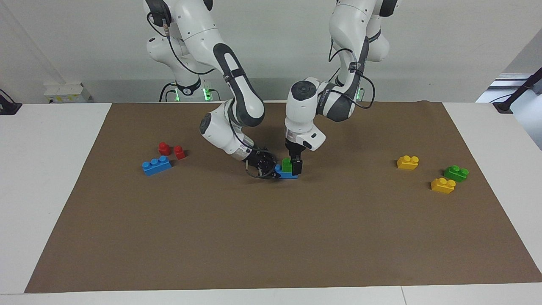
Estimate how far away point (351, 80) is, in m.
0.746
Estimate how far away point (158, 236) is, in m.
0.865
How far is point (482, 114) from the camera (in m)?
1.235
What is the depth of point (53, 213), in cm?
90.0
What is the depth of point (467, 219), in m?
0.923
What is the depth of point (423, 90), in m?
2.082
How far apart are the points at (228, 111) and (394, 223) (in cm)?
67.9
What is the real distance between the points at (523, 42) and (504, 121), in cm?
105.3
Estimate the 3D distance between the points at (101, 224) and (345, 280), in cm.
82.1
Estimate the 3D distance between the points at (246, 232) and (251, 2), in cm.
127.7
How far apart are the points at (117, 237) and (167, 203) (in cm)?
18.1
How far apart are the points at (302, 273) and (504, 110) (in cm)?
125.9
